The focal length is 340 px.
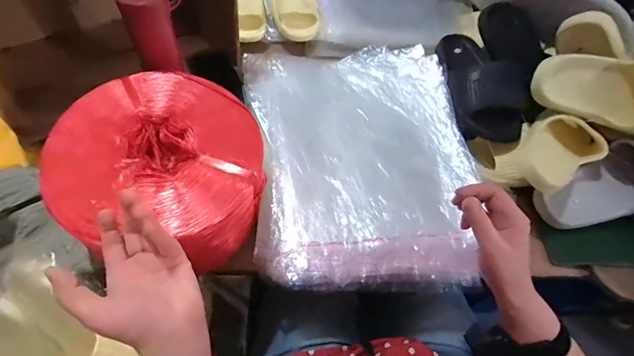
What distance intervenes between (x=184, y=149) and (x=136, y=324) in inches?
9.34

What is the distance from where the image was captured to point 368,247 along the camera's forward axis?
0.48 metres

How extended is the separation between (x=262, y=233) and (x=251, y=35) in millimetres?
516

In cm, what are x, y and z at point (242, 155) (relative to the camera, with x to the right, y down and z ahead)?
(-10.1, -3.1, 45.4)

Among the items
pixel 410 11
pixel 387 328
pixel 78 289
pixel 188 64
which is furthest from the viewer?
pixel 410 11

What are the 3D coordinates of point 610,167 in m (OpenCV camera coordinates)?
(0.499, -0.018, 0.592)

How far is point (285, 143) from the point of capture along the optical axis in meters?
0.56

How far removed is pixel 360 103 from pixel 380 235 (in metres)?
0.27

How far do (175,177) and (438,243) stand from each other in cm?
37.7

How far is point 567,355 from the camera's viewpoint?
0.39 m

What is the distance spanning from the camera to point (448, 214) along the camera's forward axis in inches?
20.63

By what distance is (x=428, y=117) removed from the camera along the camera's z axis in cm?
62.9

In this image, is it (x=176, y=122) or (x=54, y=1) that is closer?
(x=176, y=122)

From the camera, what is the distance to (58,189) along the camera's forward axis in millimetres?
388

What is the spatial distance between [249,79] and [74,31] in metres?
0.44

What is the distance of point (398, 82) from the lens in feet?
2.20

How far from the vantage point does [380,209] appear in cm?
51.7

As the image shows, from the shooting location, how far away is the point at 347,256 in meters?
0.47

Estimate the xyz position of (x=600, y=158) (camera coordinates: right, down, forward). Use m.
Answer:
(0.464, -0.033, 0.570)

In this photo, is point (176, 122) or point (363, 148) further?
point (363, 148)

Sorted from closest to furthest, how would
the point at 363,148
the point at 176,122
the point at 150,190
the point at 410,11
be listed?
the point at 150,190
the point at 176,122
the point at 363,148
the point at 410,11

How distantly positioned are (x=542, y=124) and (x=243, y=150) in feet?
1.72

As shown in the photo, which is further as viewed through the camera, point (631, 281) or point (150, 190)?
point (631, 281)
